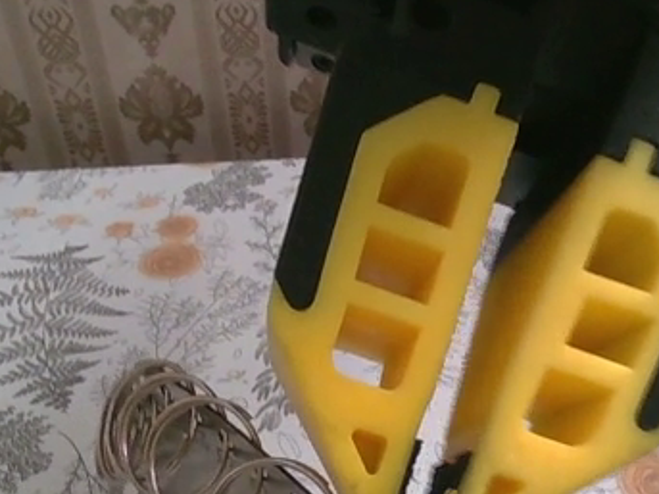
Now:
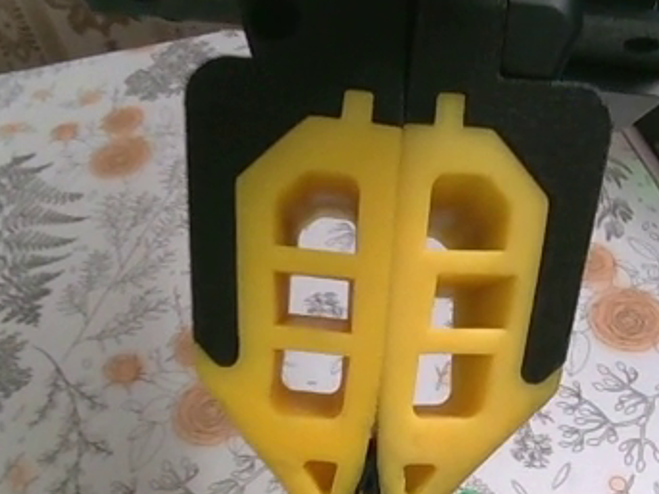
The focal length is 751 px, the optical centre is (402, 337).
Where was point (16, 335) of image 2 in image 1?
[42, 418]
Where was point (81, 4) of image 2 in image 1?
[154, 115]
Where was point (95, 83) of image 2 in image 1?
[155, 189]
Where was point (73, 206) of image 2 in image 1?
[118, 300]
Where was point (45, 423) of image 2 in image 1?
out of view
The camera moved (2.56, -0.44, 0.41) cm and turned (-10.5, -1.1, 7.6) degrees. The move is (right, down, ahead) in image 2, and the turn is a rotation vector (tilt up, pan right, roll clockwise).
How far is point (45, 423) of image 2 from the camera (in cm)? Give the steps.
Same point in image 1: out of view, so can't triangulate
Estimated depth ≈ 35.3 cm
